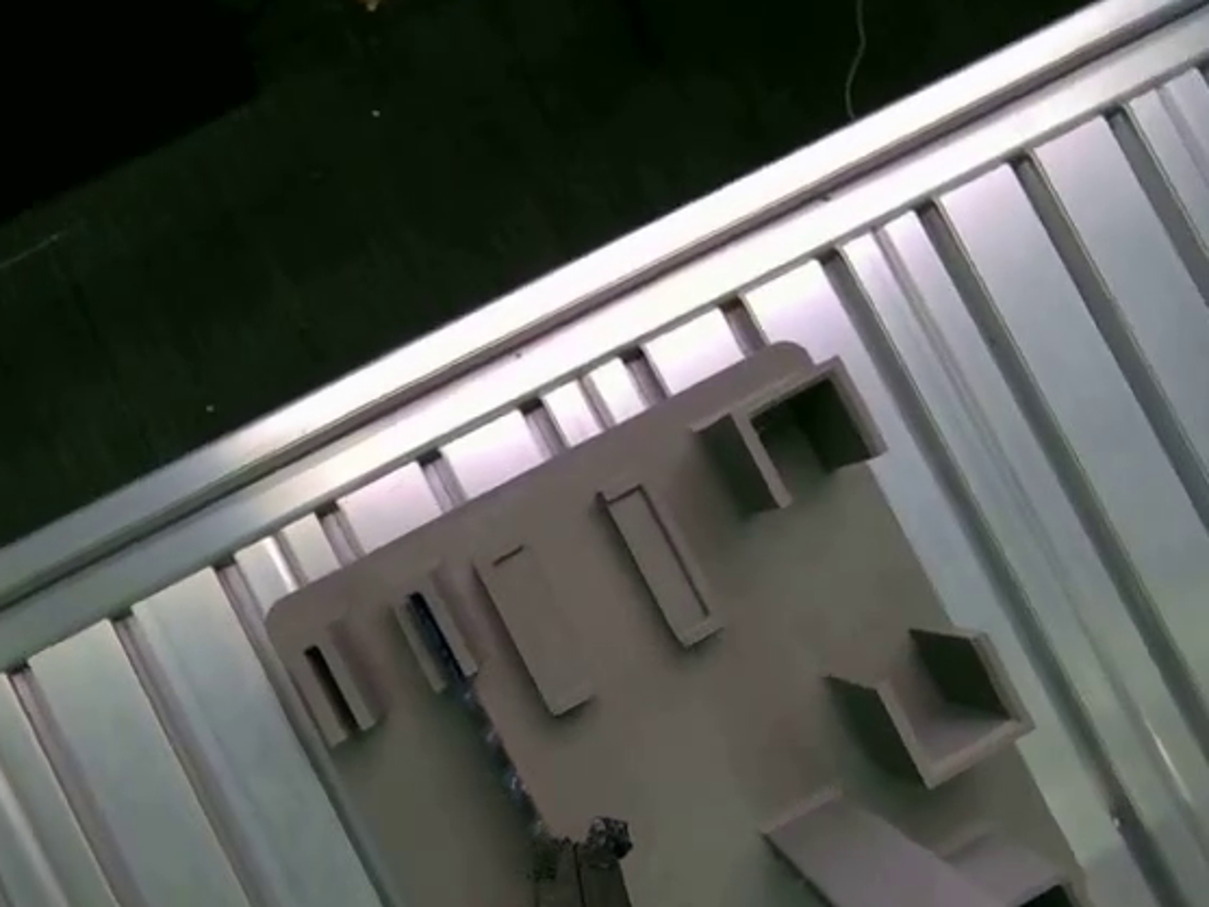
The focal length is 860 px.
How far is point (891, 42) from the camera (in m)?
1.150
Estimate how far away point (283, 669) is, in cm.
29.4
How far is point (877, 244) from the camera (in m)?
0.306
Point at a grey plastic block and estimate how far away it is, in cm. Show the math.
Pixel: (940, 714)
Edge pixels: (864, 741), (999, 666)
Size in the image = sqrt((999 - 864)**2 + (741 - 666)**2) = 154 px
Real size ~ 4.8 cm
Distance = focal length * real size / size in the image = 860 * 4.8 / 154 = 26.8 cm
